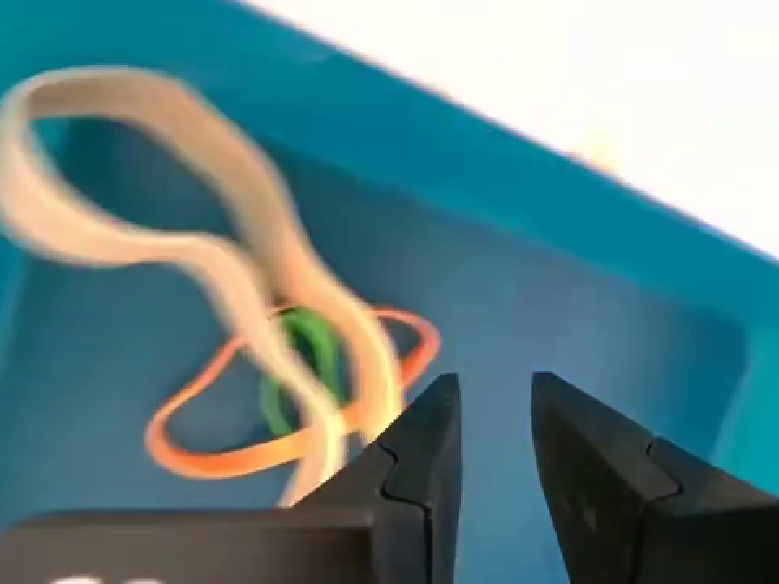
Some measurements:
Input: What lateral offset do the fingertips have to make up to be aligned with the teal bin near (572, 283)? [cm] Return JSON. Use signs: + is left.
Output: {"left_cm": -3}
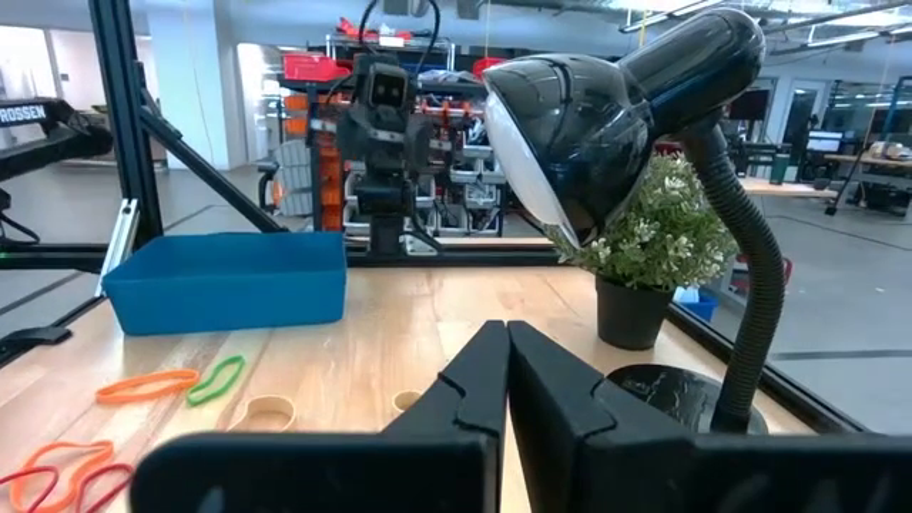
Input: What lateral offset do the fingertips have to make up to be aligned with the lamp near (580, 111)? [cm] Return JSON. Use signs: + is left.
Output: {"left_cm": -6}
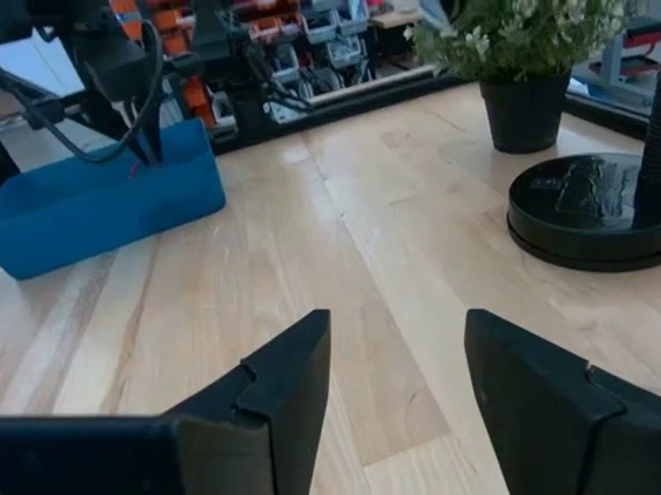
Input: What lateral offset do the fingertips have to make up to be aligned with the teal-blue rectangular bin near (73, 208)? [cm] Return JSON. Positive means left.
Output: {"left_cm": 29}
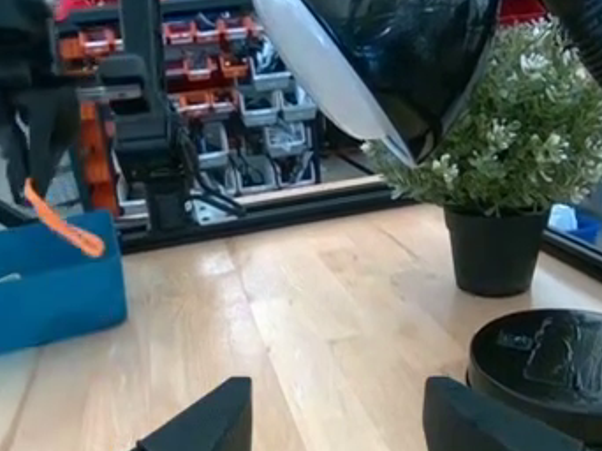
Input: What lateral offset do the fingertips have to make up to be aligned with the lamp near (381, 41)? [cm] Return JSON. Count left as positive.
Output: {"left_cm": -3}
